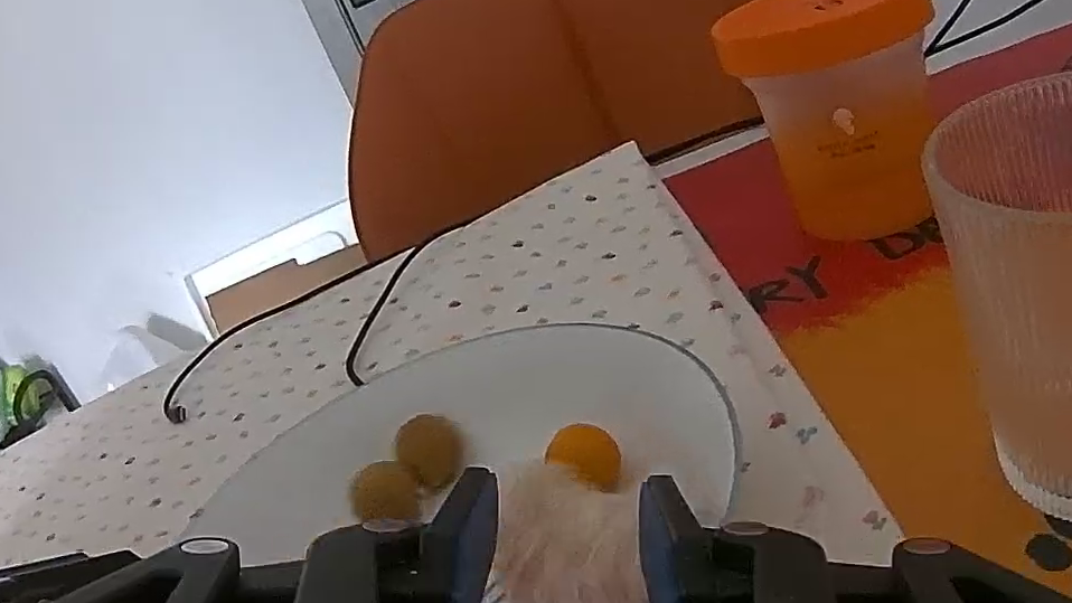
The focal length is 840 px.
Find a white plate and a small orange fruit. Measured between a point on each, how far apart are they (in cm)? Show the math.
White plate: at (514, 387), depth ≈ 31.3 cm
Small orange fruit: at (588, 452), depth ≈ 26.0 cm
Gap in the image plane ≈ 3.0 cm
Depth gap = 31.3 − 26.0 = 5.3 cm
Total distance = √(gap in the image plane² + depth gap²) = √(3.0² + 5.3²) = 6.1 cm
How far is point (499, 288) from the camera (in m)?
0.462
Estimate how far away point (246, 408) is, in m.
0.456
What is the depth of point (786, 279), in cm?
36.6
